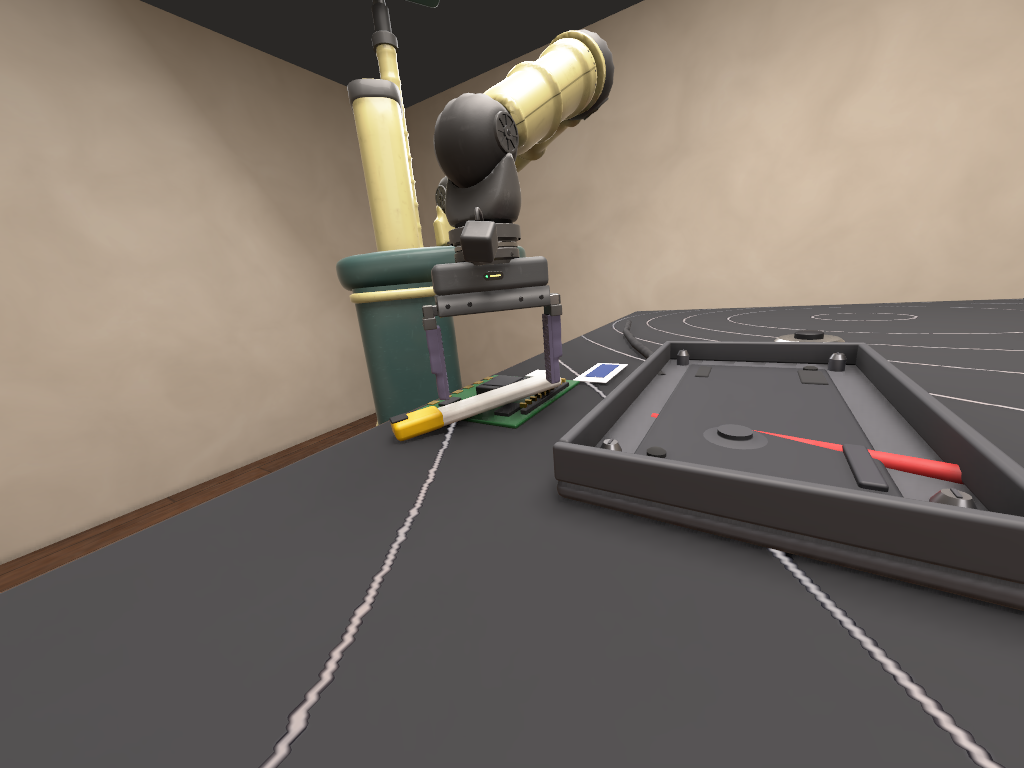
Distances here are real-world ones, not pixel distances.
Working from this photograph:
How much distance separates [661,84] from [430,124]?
1.641 metres

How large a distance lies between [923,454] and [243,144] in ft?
9.199

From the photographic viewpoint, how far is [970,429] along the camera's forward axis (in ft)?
0.744

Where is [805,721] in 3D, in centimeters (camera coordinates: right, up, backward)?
(9.9, -11.4, -12.8)

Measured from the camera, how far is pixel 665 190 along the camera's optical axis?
212.3cm

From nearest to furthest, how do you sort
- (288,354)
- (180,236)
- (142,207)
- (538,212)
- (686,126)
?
(142,207), (180,236), (686,126), (288,354), (538,212)

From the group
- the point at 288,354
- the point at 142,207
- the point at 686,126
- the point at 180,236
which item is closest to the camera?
the point at 142,207

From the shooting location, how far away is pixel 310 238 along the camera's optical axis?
236.2cm

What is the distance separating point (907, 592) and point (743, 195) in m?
2.306

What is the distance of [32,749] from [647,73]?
2.754 meters

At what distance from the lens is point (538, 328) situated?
109.64 inches

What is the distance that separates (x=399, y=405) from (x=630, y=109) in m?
2.231

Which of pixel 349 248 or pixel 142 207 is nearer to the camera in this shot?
pixel 142 207

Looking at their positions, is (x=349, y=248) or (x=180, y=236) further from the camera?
(x=349, y=248)

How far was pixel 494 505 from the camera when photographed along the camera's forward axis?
0.878 ft

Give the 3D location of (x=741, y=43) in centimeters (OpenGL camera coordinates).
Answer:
(109.2, 162.0, -179.7)

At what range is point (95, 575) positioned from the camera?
9.16 inches

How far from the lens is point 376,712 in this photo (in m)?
0.143

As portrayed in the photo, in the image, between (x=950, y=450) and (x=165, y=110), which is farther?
(x=165, y=110)

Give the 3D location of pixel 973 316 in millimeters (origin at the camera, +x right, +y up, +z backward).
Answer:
(931, 136, -762)

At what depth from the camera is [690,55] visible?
1907 mm

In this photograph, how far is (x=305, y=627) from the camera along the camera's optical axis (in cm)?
18.2

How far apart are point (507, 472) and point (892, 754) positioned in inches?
9.19
